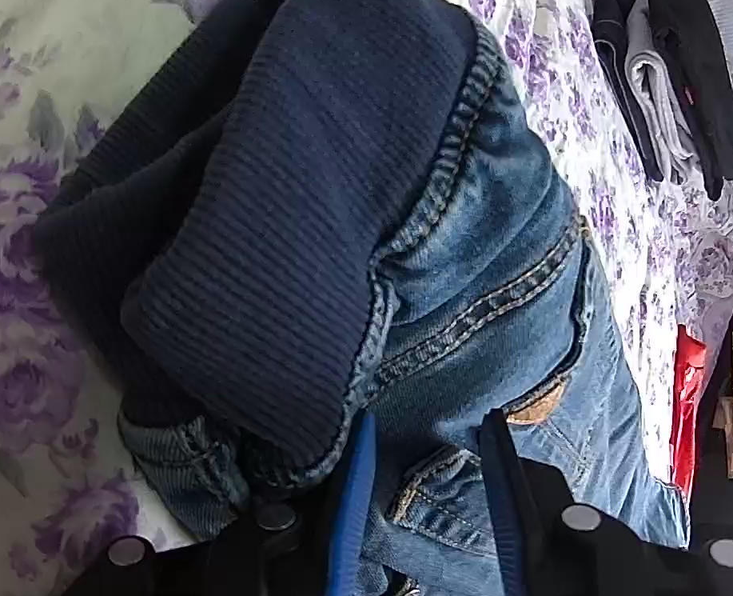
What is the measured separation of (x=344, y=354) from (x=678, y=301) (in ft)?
2.63

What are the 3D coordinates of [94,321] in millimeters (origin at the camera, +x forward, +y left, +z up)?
(77, 48, -4)

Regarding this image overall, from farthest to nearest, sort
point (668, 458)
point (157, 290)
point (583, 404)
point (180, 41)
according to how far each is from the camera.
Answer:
point (668, 458) → point (583, 404) → point (180, 41) → point (157, 290)

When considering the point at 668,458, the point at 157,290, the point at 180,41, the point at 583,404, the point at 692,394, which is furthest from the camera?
the point at 692,394

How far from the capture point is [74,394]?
7.5cm

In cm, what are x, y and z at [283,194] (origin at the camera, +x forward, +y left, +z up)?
(7.0, 1.2, 1.5)

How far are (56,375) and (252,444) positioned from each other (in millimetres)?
37

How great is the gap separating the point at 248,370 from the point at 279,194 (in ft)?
0.09

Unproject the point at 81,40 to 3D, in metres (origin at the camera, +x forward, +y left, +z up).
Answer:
(0.077, 0.059, 0.051)

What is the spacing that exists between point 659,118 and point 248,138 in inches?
22.05

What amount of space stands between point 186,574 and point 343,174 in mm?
69

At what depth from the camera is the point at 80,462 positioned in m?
0.07

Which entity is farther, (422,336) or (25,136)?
(422,336)

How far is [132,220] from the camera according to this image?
7.0 cm

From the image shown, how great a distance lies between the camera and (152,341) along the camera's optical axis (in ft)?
0.22

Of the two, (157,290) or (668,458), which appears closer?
(157,290)

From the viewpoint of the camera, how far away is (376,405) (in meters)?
0.11

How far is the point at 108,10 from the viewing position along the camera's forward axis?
0.263ft

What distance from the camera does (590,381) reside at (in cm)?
17.1

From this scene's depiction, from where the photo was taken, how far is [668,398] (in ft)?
1.91

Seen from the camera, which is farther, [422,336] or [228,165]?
[422,336]

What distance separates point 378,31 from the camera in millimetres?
77

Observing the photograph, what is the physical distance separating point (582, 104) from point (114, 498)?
0.41 meters
